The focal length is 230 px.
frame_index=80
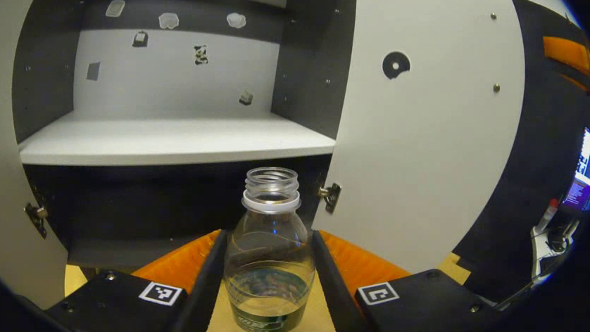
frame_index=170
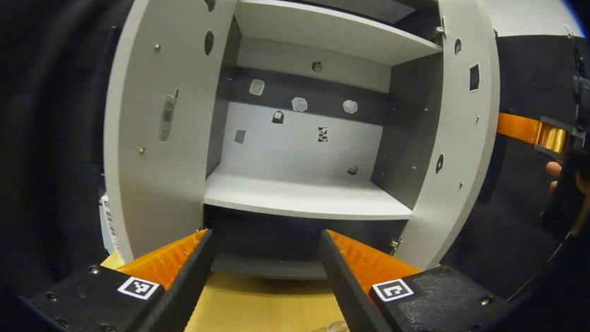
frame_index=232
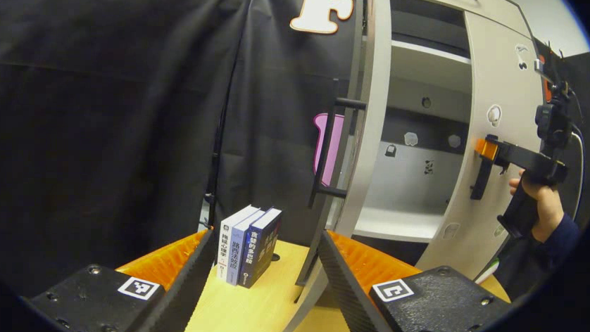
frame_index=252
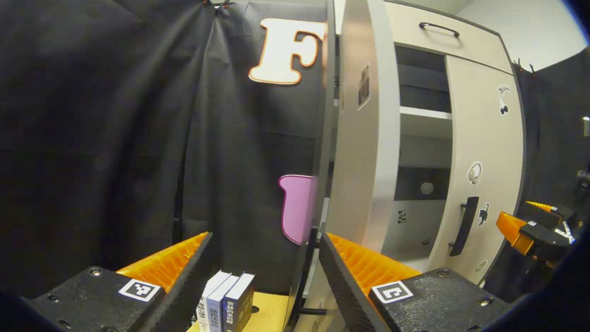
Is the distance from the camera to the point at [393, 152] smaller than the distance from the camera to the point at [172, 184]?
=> yes
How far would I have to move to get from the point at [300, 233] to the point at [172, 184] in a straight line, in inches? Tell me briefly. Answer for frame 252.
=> Around 16.0 in.
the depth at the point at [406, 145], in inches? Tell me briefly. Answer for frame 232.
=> It's roughly 24.5 in from the lens.
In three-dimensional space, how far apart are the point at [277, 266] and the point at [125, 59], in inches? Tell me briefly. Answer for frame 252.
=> The distance is about 31.2 in.
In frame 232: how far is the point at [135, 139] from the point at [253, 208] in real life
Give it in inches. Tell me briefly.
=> About 15.6 in apart.
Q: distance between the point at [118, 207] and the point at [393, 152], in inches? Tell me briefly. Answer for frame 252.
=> Roughly 21.4 in in a straight line.
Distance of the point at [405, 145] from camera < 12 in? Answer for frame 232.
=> no
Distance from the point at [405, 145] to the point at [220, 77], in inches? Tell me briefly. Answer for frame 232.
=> Roughly 23.7 in.
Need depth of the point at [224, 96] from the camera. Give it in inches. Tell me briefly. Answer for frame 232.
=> I'd say 23.9 in.
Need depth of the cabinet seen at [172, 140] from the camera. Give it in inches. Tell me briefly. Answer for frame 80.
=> Close to 9.2 in.
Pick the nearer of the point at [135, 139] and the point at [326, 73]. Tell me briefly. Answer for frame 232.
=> The point at [135, 139] is closer.
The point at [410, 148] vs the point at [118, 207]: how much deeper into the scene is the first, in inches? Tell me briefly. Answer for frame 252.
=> Just about 8.7 in.
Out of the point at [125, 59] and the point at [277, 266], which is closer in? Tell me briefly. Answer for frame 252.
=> The point at [125, 59] is the nearer one.
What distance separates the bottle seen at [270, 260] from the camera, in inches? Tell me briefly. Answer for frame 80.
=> 4.6 in or so.
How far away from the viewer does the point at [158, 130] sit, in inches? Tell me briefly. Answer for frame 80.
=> Around 10.2 in.
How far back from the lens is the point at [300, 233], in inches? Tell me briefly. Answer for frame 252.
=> Approximately 26.3 in.
